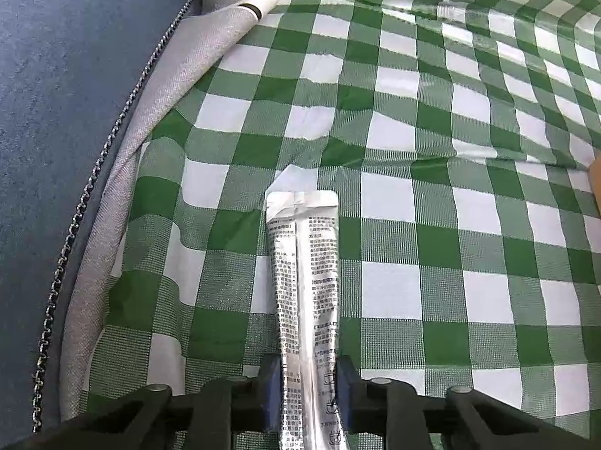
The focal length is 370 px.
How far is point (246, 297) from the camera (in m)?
0.185
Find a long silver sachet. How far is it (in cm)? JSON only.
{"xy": [303, 266], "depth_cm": 16.6}
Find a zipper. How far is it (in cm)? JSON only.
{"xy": [75, 224], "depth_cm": 16.0}
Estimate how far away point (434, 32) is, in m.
0.283
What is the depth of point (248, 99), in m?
0.233
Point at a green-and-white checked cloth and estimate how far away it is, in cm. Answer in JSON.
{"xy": [468, 143], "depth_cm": 23.8}
